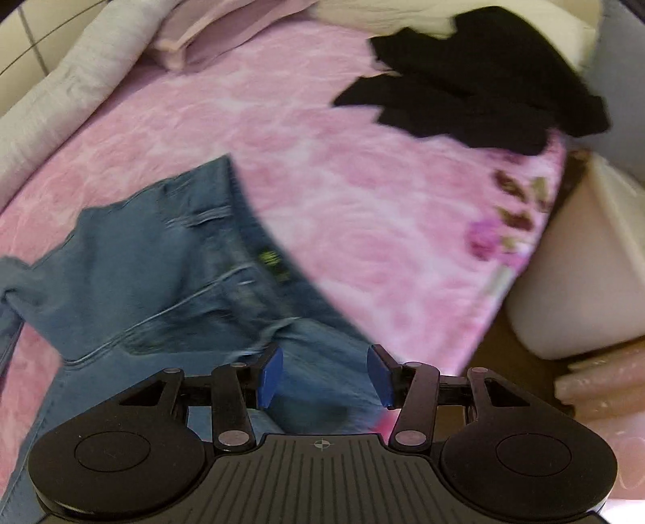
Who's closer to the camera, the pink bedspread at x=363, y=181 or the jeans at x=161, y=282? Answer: the jeans
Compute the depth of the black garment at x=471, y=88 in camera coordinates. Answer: approx. 31.6 centimeters
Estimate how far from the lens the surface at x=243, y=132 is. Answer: approx. 40.4 centimeters
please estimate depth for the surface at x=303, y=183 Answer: approx. 35.0 centimeters
